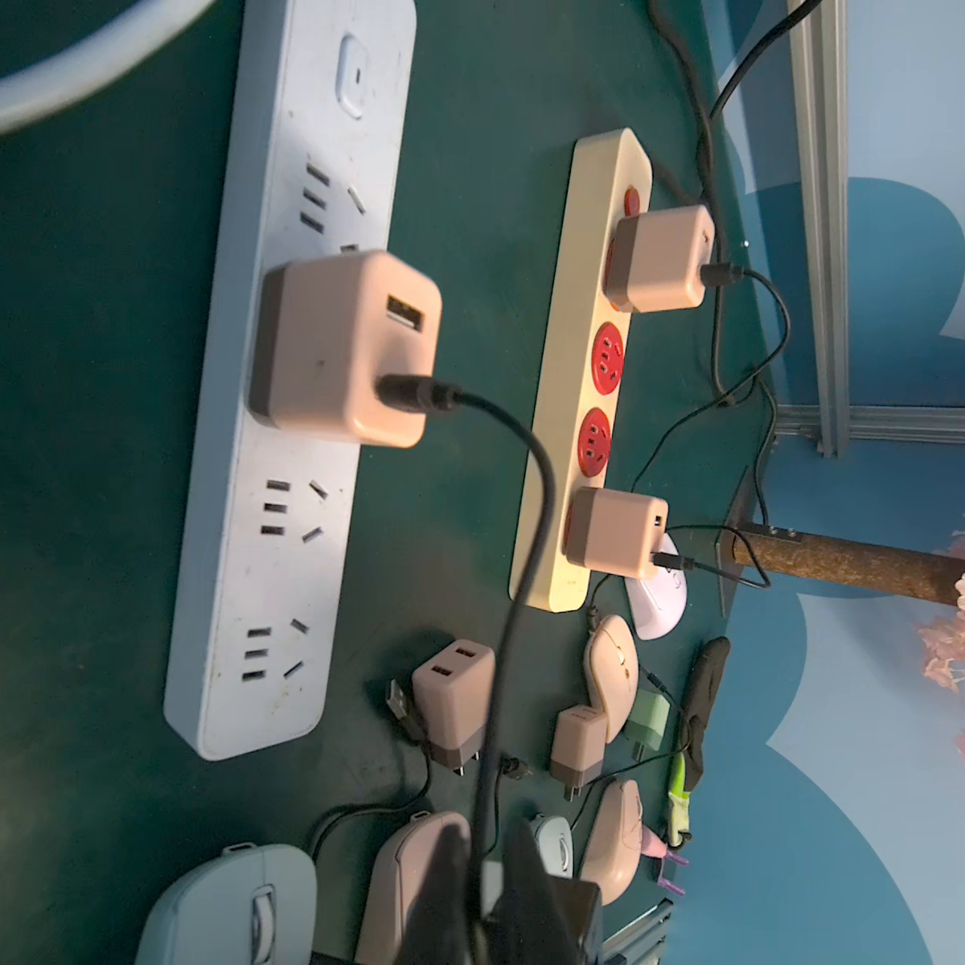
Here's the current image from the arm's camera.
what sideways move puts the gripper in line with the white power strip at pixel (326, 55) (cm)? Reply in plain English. The left/right displacement of the white power strip at pixel (326, 55) relative to the tool tip is 4.4 centimeters to the left.
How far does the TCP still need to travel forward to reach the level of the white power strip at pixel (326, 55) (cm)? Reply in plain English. The along-axis distance from the fingertips to the white power strip at pixel (326, 55) works out to 12.7 centimeters.
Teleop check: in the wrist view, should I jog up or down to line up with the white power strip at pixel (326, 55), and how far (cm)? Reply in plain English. To line the gripper up with the white power strip at pixel (326, 55) in its own frame, it must move 13.0 centimeters up.
